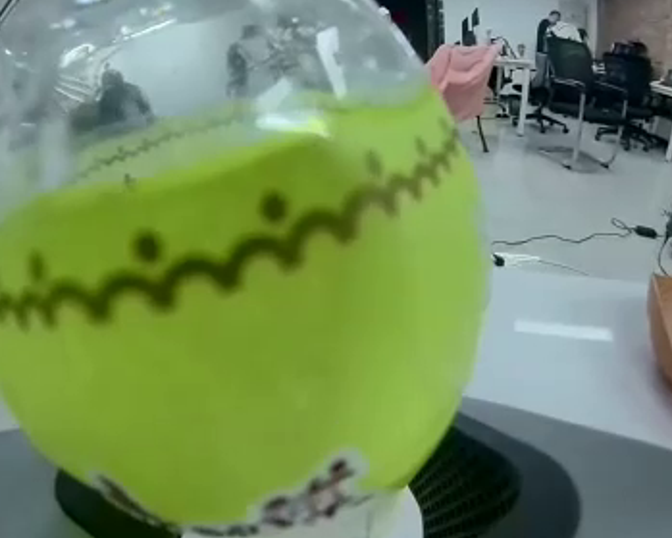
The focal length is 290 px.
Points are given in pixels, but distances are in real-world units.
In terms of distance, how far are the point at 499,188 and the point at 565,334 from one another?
1594mm

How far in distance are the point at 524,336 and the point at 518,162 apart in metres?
2.157

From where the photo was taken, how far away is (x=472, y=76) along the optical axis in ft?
5.782

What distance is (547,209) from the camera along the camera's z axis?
1.378 m

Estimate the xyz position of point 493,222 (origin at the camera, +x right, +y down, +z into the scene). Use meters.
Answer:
(0.769, -0.214, 1.324)

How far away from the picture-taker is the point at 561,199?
145.4cm

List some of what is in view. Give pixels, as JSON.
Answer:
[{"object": "bottle", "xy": [233, 305]}]

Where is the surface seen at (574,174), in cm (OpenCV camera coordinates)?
(172.8, -64.0, 173.1)

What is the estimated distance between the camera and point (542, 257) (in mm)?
1086

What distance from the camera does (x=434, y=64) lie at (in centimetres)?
213.0

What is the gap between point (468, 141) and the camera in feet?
7.941

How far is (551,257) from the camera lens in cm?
108.0

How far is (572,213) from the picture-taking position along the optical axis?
52.31 inches

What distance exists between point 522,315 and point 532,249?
3.254 ft

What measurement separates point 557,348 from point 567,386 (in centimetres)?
5.2
